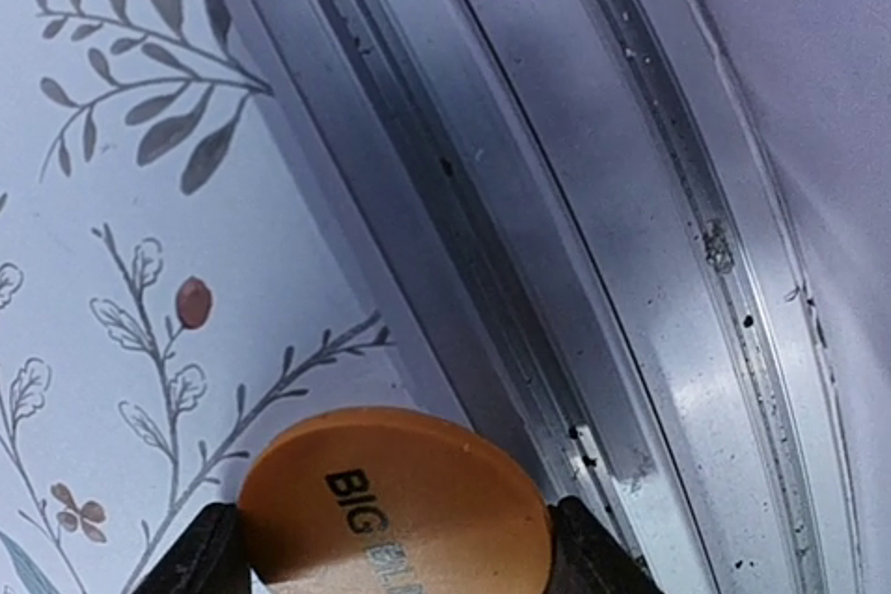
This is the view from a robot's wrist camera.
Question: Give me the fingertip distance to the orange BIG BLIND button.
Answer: 1.3 centimeters

